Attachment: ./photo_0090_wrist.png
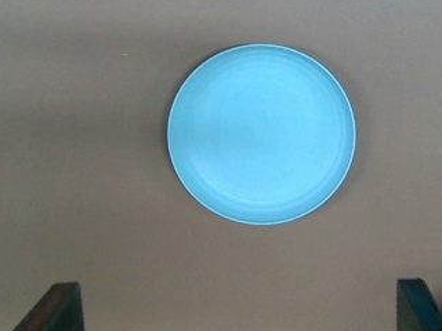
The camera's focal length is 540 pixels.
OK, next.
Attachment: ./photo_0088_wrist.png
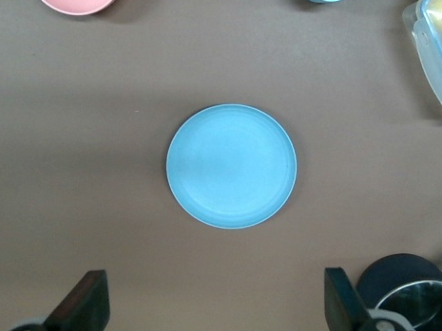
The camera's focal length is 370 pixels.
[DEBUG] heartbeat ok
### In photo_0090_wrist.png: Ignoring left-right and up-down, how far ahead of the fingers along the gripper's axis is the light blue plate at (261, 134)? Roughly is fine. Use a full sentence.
The light blue plate at (261, 134) lies ahead of the gripper tips, along the gripper axis, by 0.43m.

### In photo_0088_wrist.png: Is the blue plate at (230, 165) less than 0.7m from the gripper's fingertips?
Yes.

